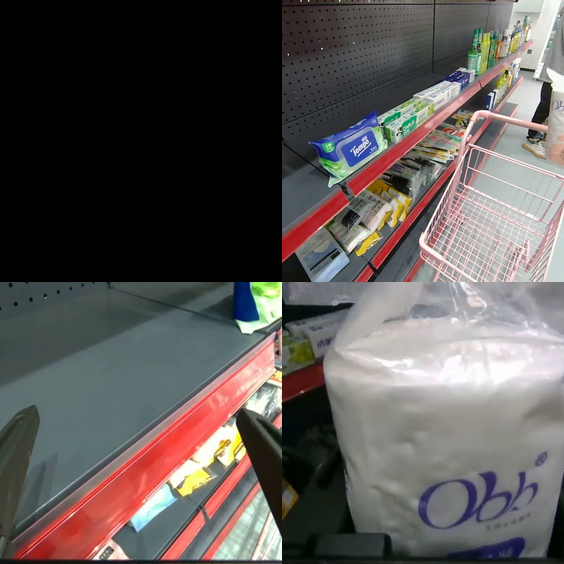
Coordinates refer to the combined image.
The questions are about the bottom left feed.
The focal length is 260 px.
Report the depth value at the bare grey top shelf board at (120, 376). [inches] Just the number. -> 10.7
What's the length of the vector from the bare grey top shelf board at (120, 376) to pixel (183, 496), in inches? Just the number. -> 19.0
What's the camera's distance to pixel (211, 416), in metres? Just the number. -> 0.261
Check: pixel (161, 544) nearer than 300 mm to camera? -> no
